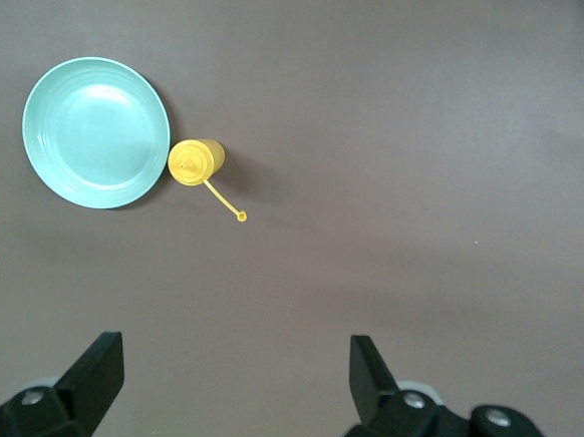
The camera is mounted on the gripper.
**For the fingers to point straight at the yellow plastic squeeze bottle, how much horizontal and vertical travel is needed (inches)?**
2.3 in to the left, then 2.9 in up

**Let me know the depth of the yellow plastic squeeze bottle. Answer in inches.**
15.4 in

